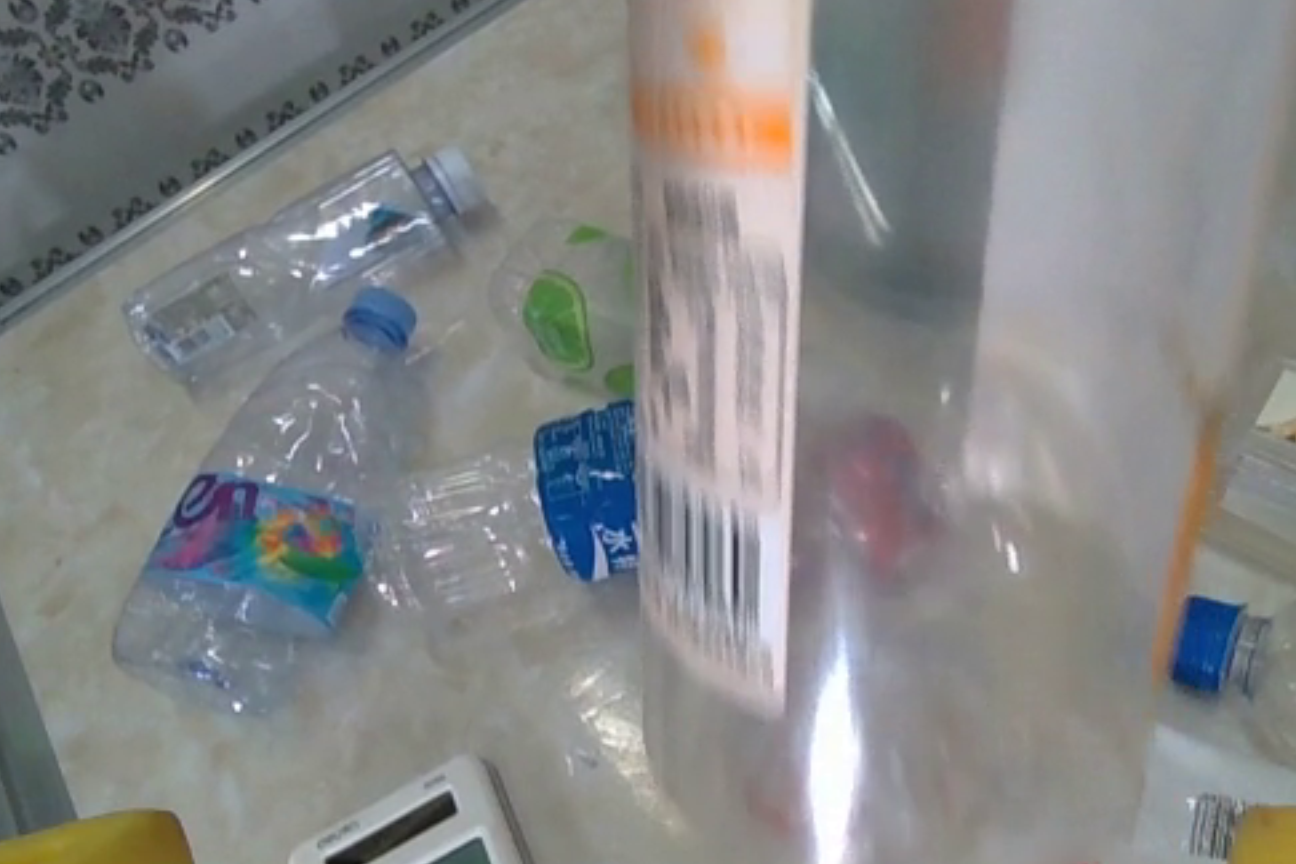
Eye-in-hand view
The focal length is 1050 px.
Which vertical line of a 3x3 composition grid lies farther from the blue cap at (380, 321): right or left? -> Right
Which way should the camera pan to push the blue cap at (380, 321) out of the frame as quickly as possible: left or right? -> Right
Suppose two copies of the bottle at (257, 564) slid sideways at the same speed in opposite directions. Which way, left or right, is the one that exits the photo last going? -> Right
